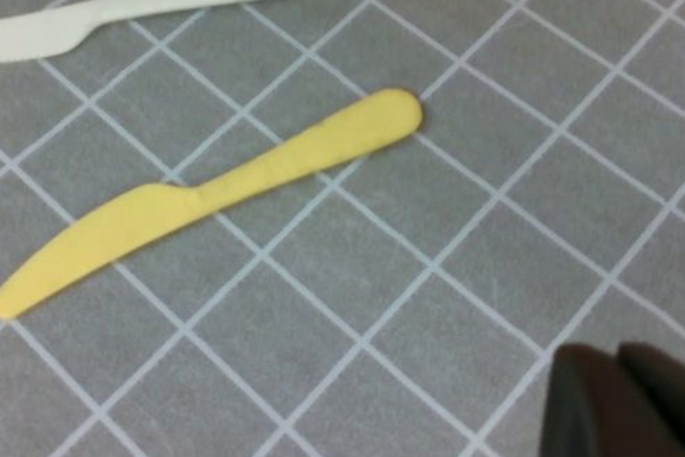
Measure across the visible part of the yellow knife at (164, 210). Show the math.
True size ≈ 17.3 cm
Edges: (3, 285), (413, 97)
Apparent size = √((413 - 3)² + (285 - 97)²) = 451 px
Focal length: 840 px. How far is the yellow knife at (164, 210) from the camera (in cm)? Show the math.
Distance from the camera = focal length · true size / apparent size = 840 · 17.3 / 451 = 32.2 cm
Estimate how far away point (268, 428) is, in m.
0.28
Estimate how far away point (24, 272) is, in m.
0.31
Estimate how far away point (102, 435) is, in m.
0.28
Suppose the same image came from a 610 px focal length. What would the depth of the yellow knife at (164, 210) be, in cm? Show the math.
Distance from the camera = focal length · true size / apparent size = 610 · 17.3 / 451 = 23.4 cm
